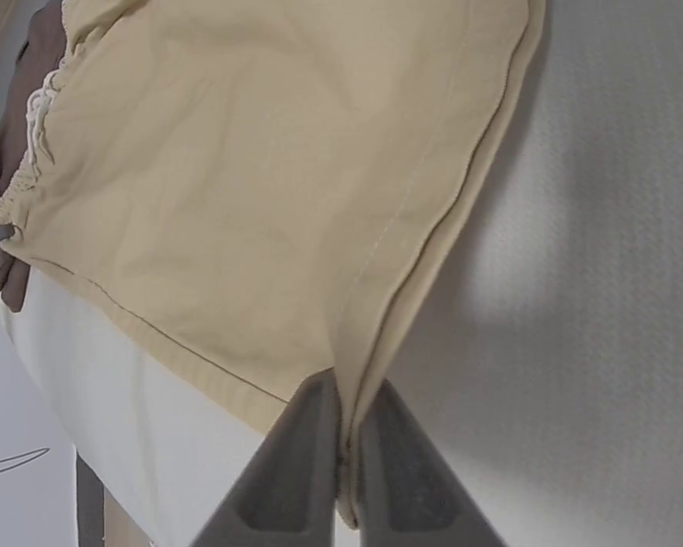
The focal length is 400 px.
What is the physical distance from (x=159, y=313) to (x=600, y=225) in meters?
0.18

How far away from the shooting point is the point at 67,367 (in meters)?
0.31

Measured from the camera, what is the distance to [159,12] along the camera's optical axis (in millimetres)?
200

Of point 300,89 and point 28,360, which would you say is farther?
point 28,360

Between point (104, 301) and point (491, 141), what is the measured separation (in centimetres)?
22.7

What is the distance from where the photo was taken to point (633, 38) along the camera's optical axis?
8.4cm

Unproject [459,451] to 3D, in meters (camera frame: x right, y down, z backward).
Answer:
(0.033, 0.053, -0.115)

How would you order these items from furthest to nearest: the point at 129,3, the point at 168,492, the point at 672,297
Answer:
1. the point at 129,3
2. the point at 168,492
3. the point at 672,297

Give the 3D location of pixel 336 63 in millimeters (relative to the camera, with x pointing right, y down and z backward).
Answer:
(-2, -74, -130)

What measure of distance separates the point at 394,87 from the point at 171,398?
0.18 meters

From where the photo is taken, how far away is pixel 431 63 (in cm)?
10.8

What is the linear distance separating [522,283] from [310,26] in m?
0.12

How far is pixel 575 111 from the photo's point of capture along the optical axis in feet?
0.32

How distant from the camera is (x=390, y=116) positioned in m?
0.12

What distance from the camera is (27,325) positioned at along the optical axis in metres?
0.41

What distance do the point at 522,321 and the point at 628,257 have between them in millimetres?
32

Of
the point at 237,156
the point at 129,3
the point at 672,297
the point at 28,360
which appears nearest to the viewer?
the point at 672,297

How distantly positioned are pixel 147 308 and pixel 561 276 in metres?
0.18

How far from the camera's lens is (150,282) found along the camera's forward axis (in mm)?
193

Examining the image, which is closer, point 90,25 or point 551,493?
point 551,493

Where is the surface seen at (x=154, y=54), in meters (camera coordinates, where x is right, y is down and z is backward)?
(-0.124, -0.136, -0.219)

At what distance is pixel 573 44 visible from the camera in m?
0.09

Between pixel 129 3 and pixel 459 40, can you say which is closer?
pixel 459 40
